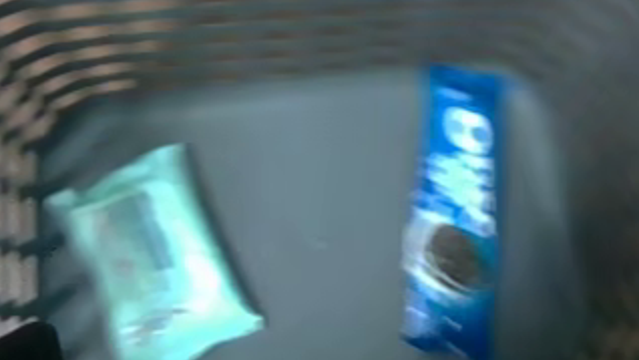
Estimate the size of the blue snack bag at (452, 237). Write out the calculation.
Actual span: about 19.7 cm
Edge pixels: (444, 350), (464, 71)
Span in the image = sqrt((464 - 444)^2 + (350 - 71)^2) = 280 px
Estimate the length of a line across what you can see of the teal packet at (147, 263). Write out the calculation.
Actual span: about 12.4 cm
Edge pixels: (107, 176), (191, 359)
Span in the image = sqrt((191 - 107)^2 + (359 - 176)^2) = 201 px
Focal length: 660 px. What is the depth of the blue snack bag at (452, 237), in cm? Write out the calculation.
Distance = focal length * actual span / span in the image = 660 * 19.7 / 280 = 46.4 cm
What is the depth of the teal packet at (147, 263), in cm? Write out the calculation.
Distance = focal length * actual span / span in the image = 660 * 12.4 / 201 = 40.7 cm
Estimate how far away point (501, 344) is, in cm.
43.8
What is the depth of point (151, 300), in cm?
38.8
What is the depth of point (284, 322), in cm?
41.7
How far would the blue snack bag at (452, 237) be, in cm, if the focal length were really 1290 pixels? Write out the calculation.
Distance = focal length * actual span / span in the image = 1290 * 19.7 / 280 = 90.8 cm
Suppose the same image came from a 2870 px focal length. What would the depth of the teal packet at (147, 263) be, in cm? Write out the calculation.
Distance = focal length * actual span / span in the image = 2870 * 12.4 / 201 = 177.1 cm
